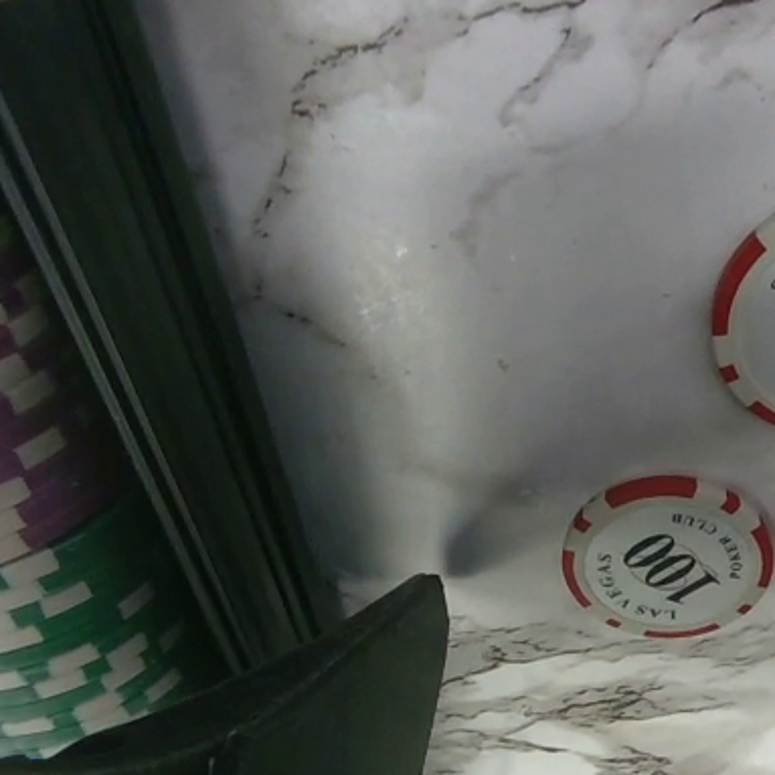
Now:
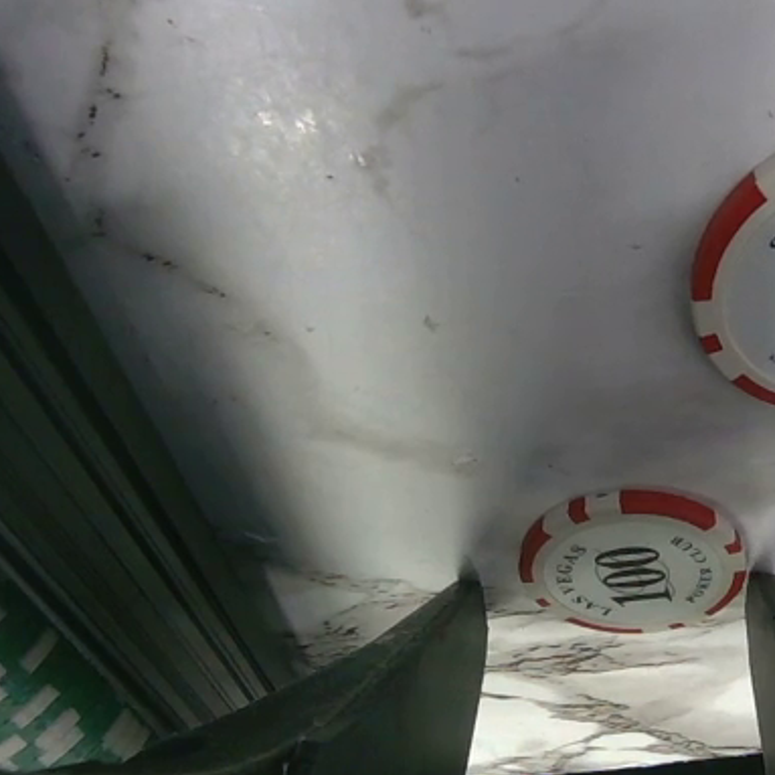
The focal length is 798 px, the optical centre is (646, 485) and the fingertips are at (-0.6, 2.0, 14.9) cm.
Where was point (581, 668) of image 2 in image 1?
[626, 715]
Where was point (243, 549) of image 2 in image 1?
[333, 585]
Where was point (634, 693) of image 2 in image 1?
[675, 744]
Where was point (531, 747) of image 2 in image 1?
out of view
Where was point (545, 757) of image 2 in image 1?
out of view
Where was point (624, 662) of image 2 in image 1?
[665, 708]
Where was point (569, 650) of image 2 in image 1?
[614, 694]
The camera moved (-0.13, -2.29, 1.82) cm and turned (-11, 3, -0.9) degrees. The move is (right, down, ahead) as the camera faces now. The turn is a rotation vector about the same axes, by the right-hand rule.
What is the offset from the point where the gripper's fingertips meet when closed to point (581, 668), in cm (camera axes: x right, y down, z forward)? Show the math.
In image 1: (626, 715)
Lens distortion: small
Without the rotation = (626, 715) rotated by (11, -3, 0.9) degrees = (583, 556)
Parallax in y = 556 − 668 = -112 px
Pixels from centre = 556 − 485 = 71 px
Depth = (focal length × move down − pixels from centre × move ahead) / parallax = (798 × (-2.29) − 71 × 1.82) / (-112) = (-1827.42 − 129.22) / (-112) = -1956.64 / (-112) = 17.5 cm
Right of the camera = (x − centre x) × depth / focal length = (581 − 646) × 17.5 / 798 = -1.4 cm
Down from the camera = (y − centre y) × depth / focal length = (668 − 485) × 17.5 / 798 = 4.0 cm
From the fingertips = (right, down, depth) − fingertips = (-1.4, 4.0, 17.5) − (-0.6, 2.0, 14.9) = (-0.8, 2.0, 2.6) cm
Between the fingers? no
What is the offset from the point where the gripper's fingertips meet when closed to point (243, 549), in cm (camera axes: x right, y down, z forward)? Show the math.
In image 1: (333, 585)
Lens distortion: small
Without the rotation = (333, 585) rotated by (11, -3, 0.9) degrees = (285, 426)
Parallax in y = 426 − 549 = -123 px
Pixels from centre = 426 − 485 = -59 px
Depth = (focal length × move down − pixels from centre × move ahead) / parallax = (798 × (-2.29) − (-59) × 1.82) / (-123) = (-1827.42 − (-107.38)) / (-123) = -1720.04 / (-123) = 14.0 cm
Right of the camera = (x − centre x) × depth / focal length = (243 − 646) × 14.0 / 798 = -7.1 cm
Down from the camera = (y − centre y) × depth / focal length = (549 − 485) × 14.0 / 798 = 1.1 cm
From the fingertips = (right, down, depth) − fingertips = (-7.1, 1.1, 14.0) − (-0.6, 2.0, 14.9) = (-6.5, -0.9, -0.9) cm
Between the fingers? no
